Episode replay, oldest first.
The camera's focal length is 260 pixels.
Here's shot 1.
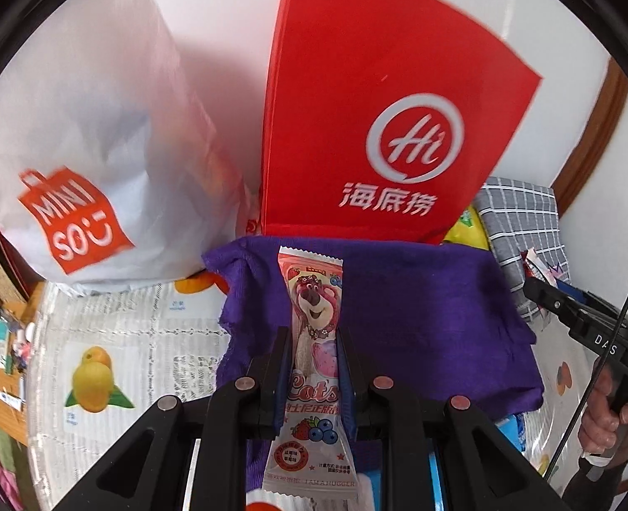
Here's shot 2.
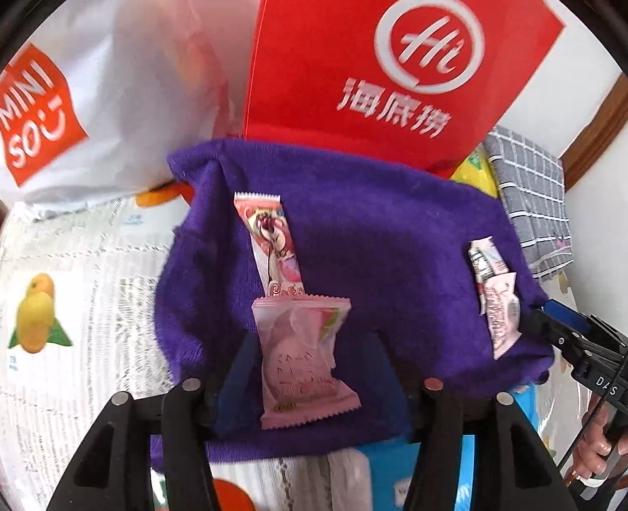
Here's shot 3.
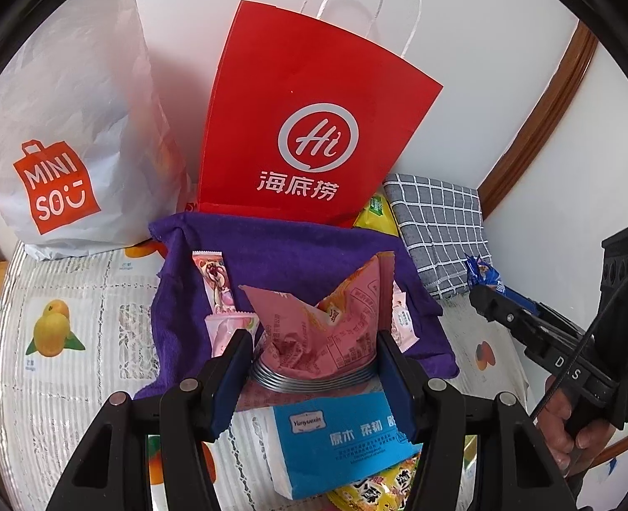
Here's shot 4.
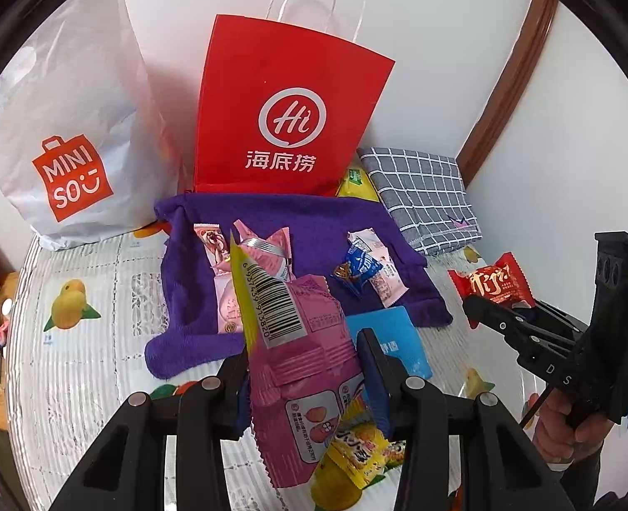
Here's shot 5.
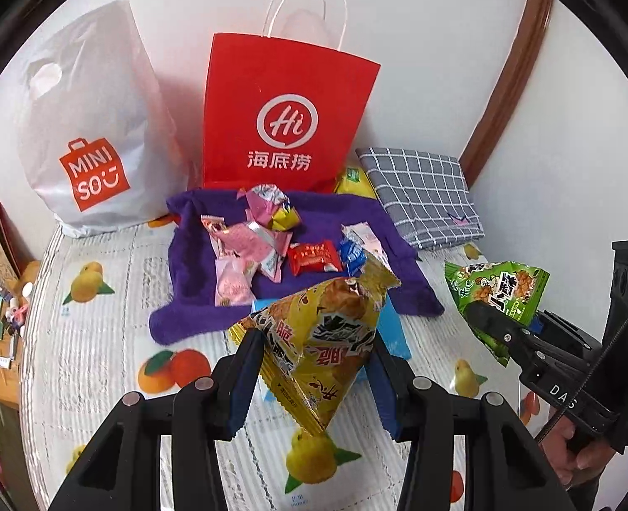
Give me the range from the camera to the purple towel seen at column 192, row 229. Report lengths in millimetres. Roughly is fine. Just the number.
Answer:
309
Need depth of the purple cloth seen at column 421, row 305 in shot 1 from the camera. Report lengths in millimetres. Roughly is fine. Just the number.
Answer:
262
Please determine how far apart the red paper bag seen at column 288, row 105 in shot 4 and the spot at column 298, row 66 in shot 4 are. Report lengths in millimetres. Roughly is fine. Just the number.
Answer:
51
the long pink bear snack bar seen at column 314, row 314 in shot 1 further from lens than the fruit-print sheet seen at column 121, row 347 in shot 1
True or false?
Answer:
False.
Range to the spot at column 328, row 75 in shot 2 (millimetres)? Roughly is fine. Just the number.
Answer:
143
